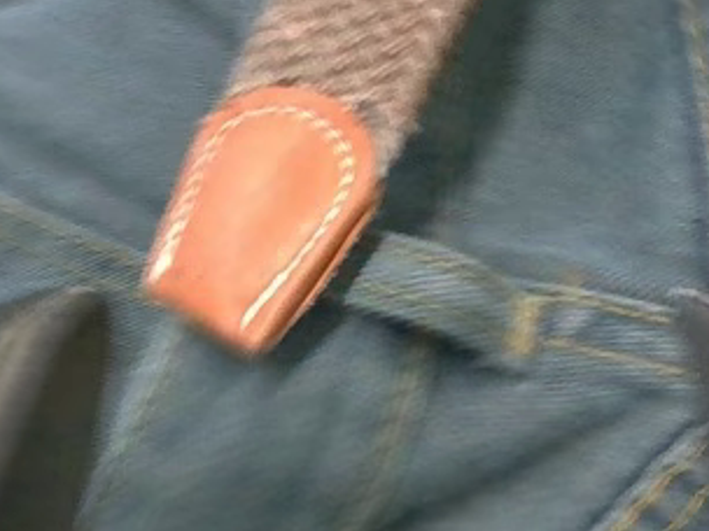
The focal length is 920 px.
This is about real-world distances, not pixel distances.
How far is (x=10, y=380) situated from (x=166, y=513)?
0.247 ft

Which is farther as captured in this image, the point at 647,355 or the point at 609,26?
the point at 609,26

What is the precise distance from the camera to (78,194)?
0.145 m

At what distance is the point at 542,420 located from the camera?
0.459ft

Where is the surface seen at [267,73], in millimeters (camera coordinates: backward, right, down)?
(-144, -14, -30)

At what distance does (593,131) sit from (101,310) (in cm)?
13.2

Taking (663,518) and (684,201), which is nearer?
(663,518)

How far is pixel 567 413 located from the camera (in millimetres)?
139

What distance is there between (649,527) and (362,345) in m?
0.050

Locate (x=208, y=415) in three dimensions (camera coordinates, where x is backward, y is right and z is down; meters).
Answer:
(-0.138, -0.022, 0.023)

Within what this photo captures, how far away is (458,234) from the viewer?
0.158 meters

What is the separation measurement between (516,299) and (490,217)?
0.024 m

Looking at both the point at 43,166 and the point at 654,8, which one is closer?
the point at 43,166

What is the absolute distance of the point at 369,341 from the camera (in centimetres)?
14.0

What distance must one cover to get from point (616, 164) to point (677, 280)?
1.26 inches

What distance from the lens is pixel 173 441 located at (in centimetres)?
13.7

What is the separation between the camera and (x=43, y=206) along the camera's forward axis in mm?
145

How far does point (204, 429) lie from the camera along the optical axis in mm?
138

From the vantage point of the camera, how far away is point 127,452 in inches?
5.37

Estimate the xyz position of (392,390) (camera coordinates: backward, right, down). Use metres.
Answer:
(-0.140, 0.006, 0.019)

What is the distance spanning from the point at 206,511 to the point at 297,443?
0.017 metres
